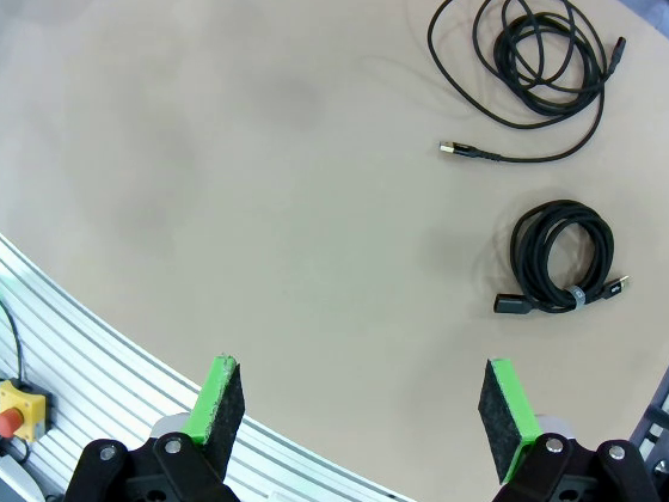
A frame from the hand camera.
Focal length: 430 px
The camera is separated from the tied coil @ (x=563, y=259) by 37.1 centimeters.
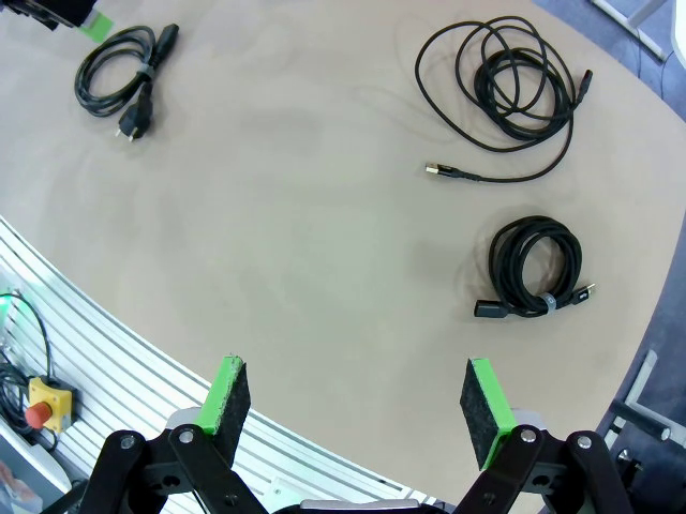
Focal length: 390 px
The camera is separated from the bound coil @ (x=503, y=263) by 36.5 centimeters.
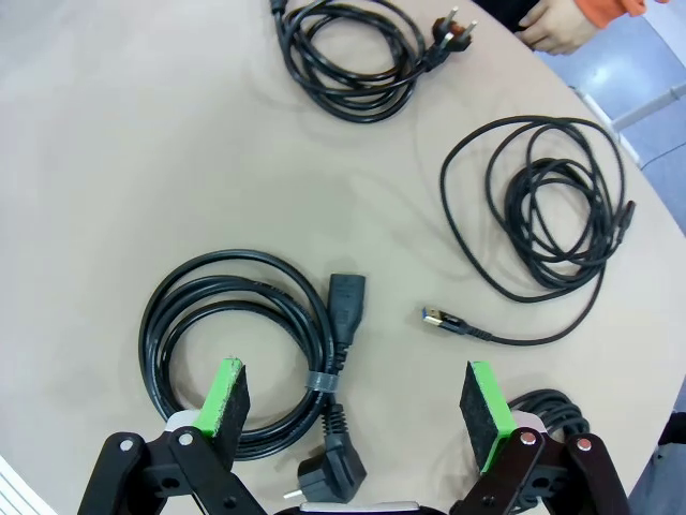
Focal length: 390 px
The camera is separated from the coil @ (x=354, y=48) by 28.7 centimeters.
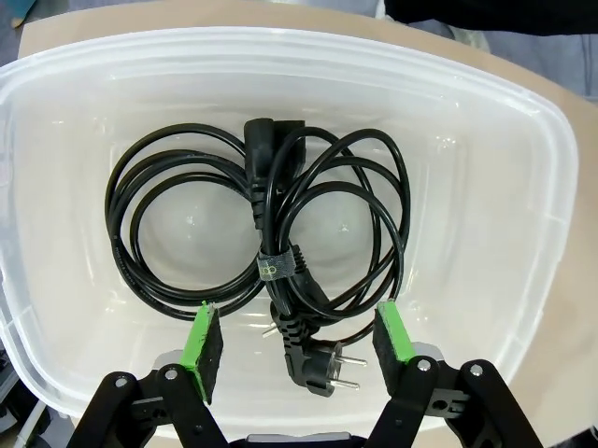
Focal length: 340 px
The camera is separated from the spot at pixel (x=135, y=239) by 22.2 centimeters.
